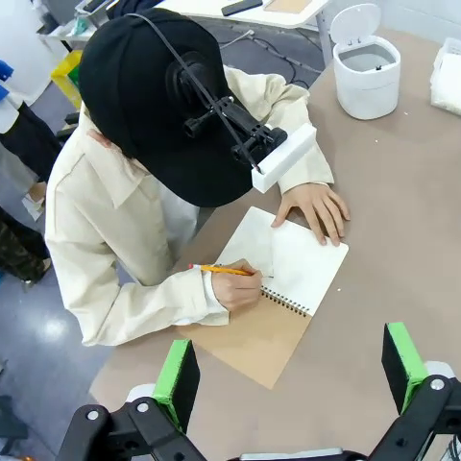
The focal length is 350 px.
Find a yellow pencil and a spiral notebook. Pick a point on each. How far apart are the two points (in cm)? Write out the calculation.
Yellow pencil: pixel (204, 268), depth ≈ 57.3 cm
Spiral notebook: pixel (256, 343), depth ≈ 57.0 cm
Offset across the image ≈ 15.5 cm
Depth offset = 57.3 - 57.0 = 0.3 cm
Distance = √(offset across the image² + depth offset²) = √(15.5² + 0.3²) = 15.5 cm
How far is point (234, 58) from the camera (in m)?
2.308
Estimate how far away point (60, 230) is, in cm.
51.0
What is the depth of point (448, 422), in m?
0.085
